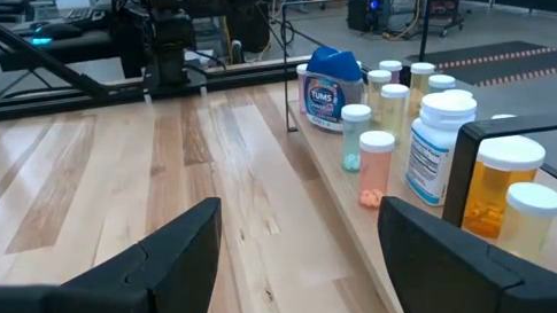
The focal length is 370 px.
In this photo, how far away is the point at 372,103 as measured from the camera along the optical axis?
0.446 m

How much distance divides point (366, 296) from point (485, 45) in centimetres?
443.2

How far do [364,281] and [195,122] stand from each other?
40.2 cm

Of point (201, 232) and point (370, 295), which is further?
point (370, 295)

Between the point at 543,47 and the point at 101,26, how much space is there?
4.252 metres

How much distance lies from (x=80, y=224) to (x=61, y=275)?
0.073 meters

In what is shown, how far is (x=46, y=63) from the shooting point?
0.660 m

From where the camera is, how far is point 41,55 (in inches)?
25.84

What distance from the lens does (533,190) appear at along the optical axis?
221 millimetres

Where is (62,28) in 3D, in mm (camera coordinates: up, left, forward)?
(341, 573, 958)

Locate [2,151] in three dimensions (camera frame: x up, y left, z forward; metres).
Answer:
(0.007, 0.420, 0.549)

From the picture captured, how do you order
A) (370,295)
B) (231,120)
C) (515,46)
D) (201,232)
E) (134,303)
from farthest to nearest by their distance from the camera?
(515,46) → (231,120) → (370,295) → (201,232) → (134,303)

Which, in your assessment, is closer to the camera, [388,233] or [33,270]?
[388,233]

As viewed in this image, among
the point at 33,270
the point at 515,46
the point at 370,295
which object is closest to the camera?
the point at 370,295

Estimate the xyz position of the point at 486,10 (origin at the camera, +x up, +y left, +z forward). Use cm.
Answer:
(209.5, -298.0, 534.5)

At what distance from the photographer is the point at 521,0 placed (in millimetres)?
4517

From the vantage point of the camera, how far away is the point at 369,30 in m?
4.344

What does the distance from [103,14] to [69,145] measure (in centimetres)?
58.5

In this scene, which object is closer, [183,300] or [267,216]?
[183,300]

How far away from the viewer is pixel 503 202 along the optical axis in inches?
10.13

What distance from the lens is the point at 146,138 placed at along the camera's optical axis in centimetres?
56.7

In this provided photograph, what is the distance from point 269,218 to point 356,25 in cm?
450.9

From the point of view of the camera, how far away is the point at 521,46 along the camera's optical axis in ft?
12.588
